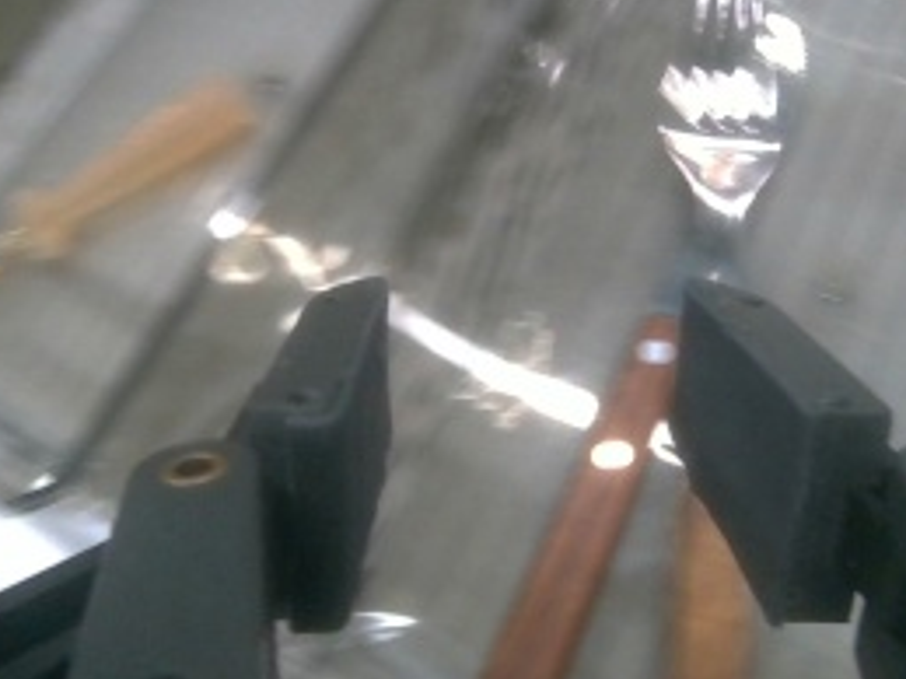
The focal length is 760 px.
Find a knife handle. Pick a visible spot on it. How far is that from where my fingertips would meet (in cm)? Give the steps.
Where the fingertips would meet: at (524, 331), depth ≈ 11.2 cm
Knife handle: at (529, 663), depth ≈ 16.8 cm
Ahead = object depth − fingertip depth = 16.8 − 11.2 = 5.6 cm
Right of the fingertips ≈ 0.6 cm
Down from the fingertips ≈ 7.7 cm
Total distance = √(ahead² + right² + down²) = √(5.6² + 0.6² + 7.7²) = 9.5 cm
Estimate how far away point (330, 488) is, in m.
0.072
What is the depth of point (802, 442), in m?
0.070
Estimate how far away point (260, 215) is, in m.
0.235
